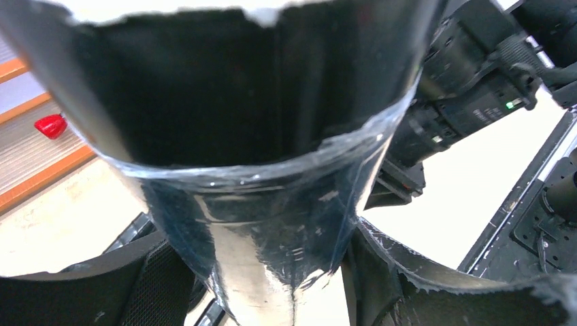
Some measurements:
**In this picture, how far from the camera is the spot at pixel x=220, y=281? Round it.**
I'd estimate 0.10 m.

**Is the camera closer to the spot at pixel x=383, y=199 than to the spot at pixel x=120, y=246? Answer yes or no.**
Yes.

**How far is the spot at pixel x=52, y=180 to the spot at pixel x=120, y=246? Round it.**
They're about 0.18 m apart.

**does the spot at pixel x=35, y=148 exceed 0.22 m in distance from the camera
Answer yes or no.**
Yes.

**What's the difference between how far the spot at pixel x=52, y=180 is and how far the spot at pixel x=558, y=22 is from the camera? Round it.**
By about 0.26 m.

